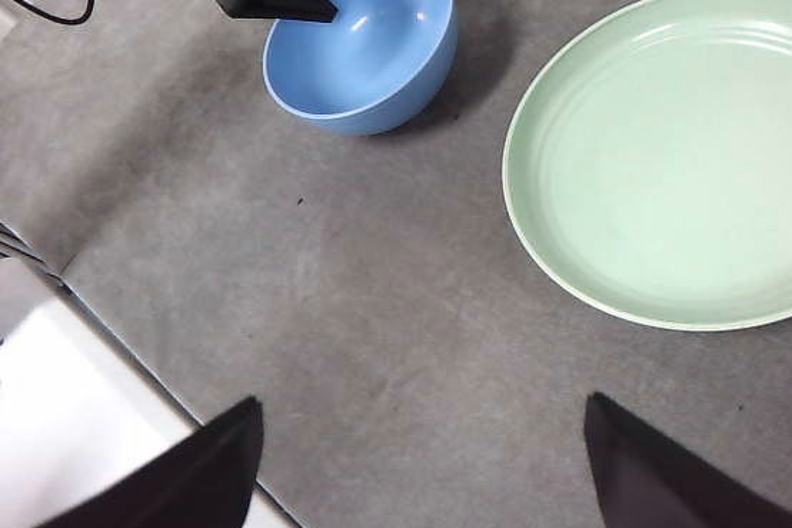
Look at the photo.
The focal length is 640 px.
Query: Could you estimate how far the blue bowl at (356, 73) is from the camera?
Result: It's roughly 46.1 cm from the lens.
Query: Could you estimate how far the green plate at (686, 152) is from the camera?
Result: It's roughly 35.0 cm from the lens.
Query: Find the gripper displacement, left-right and up-down in the camera view, that aligns it with the blue bowl.
Result: Move 4.8 cm to the left and 3.0 cm up to align with the blue bowl.
Query: What's the planar correction from the current tool axis to the green plate?
Result: The move is 14.2 cm to the right and 0.0 cm up.
